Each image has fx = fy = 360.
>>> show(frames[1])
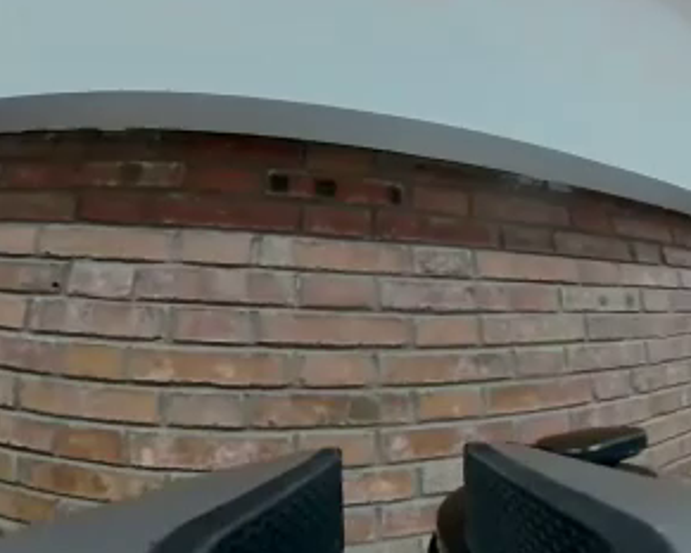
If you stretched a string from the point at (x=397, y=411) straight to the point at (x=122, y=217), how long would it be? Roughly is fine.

0.52 m

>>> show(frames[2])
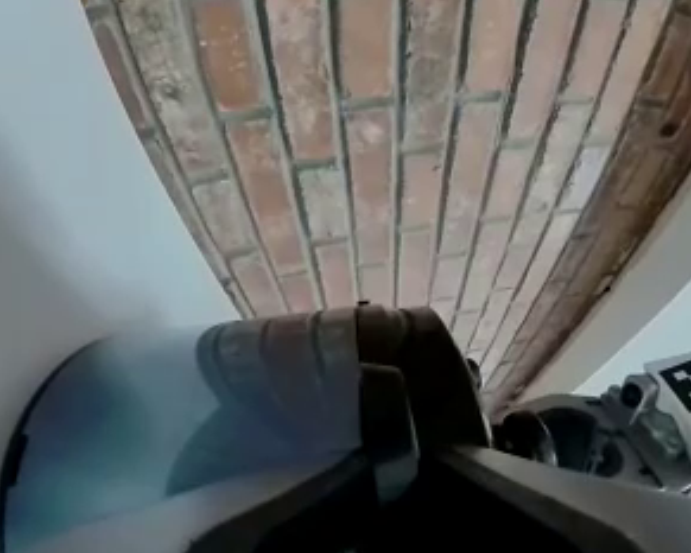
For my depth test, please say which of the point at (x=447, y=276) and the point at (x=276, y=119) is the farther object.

The point at (x=447, y=276)

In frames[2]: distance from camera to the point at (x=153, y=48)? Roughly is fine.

0.26 m

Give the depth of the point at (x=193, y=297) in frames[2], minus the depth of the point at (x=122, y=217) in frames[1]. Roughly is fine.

-0.12 m

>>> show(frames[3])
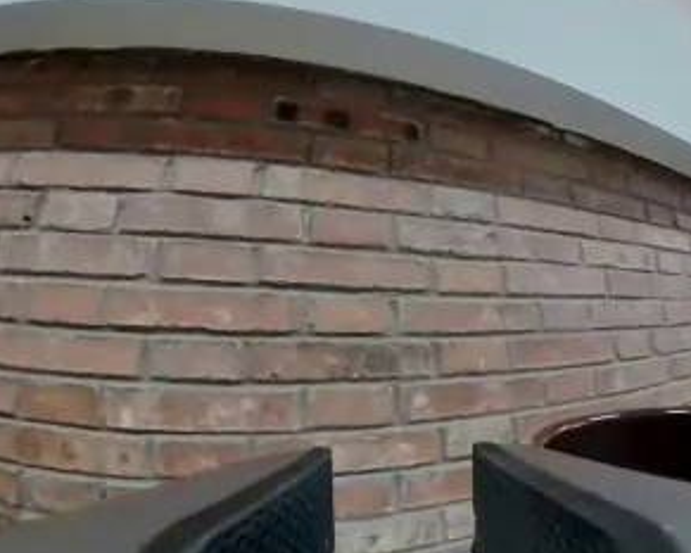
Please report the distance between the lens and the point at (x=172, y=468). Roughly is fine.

0.38 m

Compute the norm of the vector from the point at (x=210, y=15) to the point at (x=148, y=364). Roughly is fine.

0.43 m

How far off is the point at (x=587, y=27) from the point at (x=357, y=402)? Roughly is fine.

0.75 m

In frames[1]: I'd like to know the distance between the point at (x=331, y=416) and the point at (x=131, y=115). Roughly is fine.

0.53 m

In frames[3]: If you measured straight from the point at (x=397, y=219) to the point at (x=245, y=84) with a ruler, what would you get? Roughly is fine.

0.30 m

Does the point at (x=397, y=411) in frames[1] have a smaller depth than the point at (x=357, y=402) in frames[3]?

No

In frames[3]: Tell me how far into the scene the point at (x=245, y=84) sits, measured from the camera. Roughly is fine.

0.50 m

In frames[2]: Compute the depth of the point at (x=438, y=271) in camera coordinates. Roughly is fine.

0.54 m

